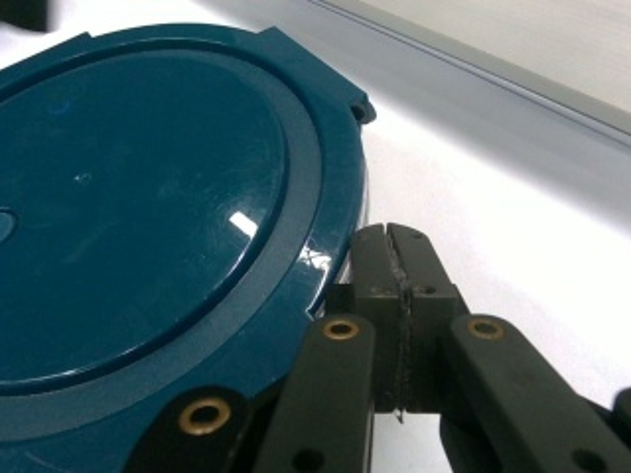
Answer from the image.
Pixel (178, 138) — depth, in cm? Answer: Roughly 11.8 cm.
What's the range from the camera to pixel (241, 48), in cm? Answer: Estimated at 14.5 cm.
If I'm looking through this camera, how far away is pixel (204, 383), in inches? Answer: That's 3.2 in.
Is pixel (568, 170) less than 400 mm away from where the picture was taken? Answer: Yes
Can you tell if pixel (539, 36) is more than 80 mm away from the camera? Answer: Yes
